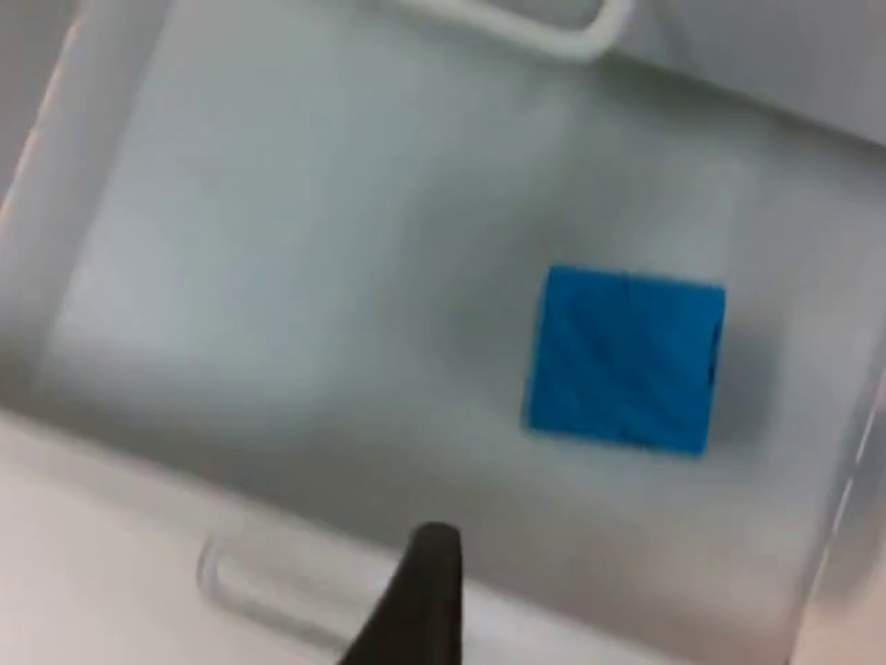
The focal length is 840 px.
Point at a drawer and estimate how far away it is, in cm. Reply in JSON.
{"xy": [277, 263], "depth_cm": 30.5}
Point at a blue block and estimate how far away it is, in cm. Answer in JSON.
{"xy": [629, 358], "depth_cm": 23.7}
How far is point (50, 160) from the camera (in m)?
0.31
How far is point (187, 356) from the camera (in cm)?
29.8
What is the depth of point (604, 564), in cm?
28.5
